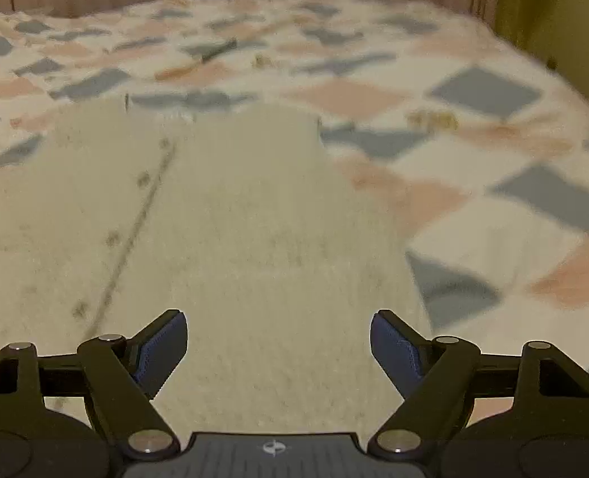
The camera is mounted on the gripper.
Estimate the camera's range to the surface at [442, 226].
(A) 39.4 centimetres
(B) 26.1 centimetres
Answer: A
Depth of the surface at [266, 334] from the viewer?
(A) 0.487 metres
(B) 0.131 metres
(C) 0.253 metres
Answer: C
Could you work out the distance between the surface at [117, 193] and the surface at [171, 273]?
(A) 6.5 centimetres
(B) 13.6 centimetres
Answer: B
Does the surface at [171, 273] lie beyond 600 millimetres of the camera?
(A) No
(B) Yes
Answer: A
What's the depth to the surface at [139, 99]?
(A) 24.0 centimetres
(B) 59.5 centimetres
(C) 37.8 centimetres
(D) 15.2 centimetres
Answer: B
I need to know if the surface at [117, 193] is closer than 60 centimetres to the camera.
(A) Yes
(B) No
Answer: A
